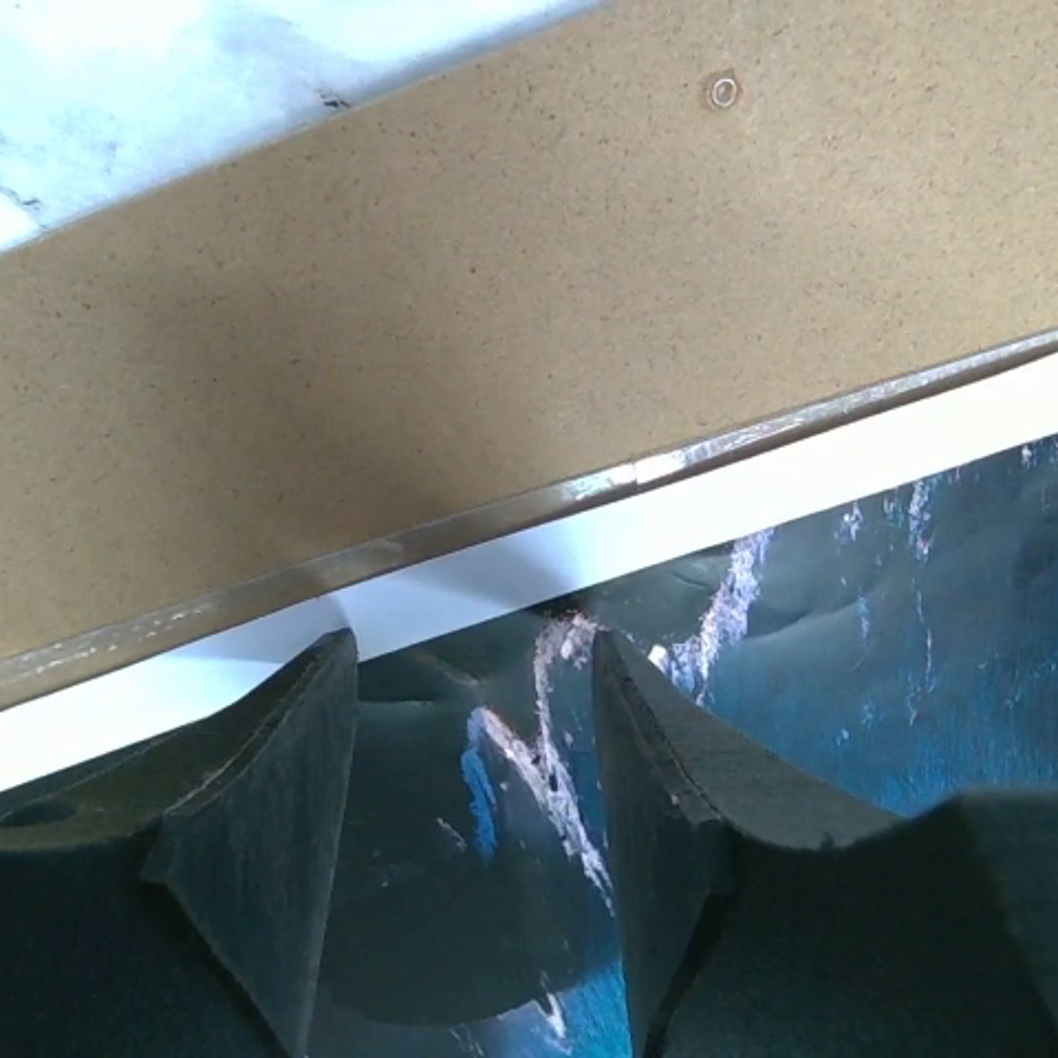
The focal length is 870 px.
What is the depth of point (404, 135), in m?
0.107
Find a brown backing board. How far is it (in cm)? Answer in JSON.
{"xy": [536, 270], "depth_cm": 11.9}
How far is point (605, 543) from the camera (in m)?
0.147
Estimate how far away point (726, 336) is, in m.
0.131
